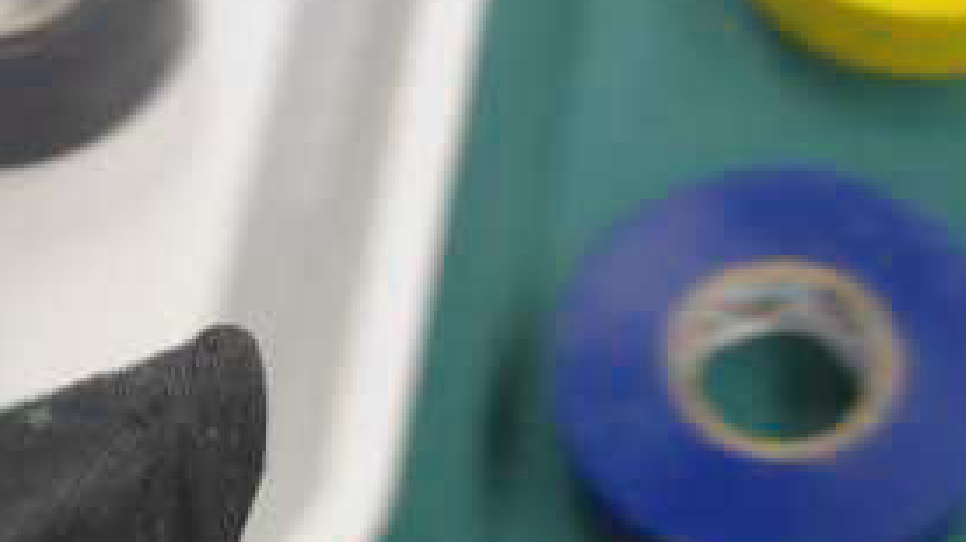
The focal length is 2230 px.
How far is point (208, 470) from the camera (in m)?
0.151
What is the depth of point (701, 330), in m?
0.370
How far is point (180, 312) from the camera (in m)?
0.381
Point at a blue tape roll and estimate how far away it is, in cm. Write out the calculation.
Location: (750, 522)
Edge pixels: (623, 223), (937, 537)
Span in the image = sqrt((937 - 623)^2 + (537 - 223)^2) = 444 px
Actual span: about 7.5 cm
Distance = focal length * actual span / span in the image = 2230 * 7.5 / 444 = 37.7 cm
